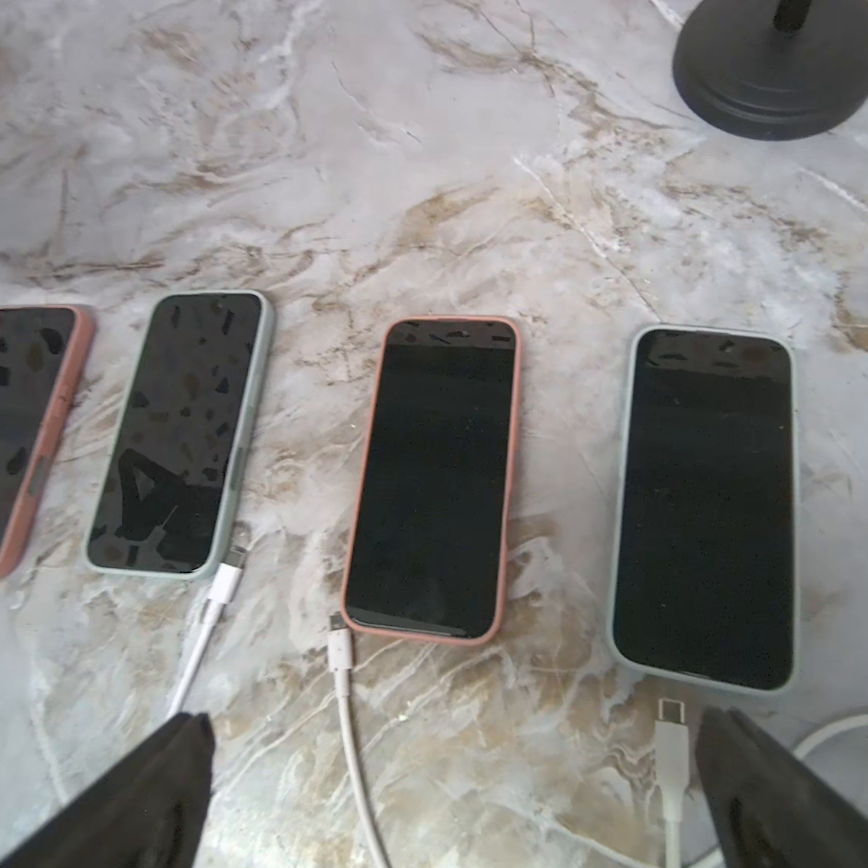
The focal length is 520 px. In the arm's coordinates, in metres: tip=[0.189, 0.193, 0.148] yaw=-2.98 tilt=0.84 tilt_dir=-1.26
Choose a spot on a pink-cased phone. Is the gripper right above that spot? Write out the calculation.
Pink-cased phone: at (392, 633)
Spot straight below the gripper: (517, 691)
Error right in the image ≈ -0.053 m
Error up in the image ≈ 0.022 m
Image right, in the arm's axes = (cos(yaw), sin(yaw)) = (cos(-2.98), sin(-2.98)) = (-0.987, -0.161)
Image up, in the arm's axes = (-sin(yaw), cos(yaw)) = (0.161, -0.987)
Move = error right × image right + error up × image up = -0.053 × (-0.987, -0.161) + 0.022 × (0.161, -0.987) = (0.056, -0.013) m
Goal = tip + move = (0.189, 0.193) + (0.056, -0.013) = (0.245, 0.180) m
Length of the move = √(0.056² + (-0.013)²) = 0.057 m
Lined up (within 0.02 m)? 0.057 ≥ 0.02, so no
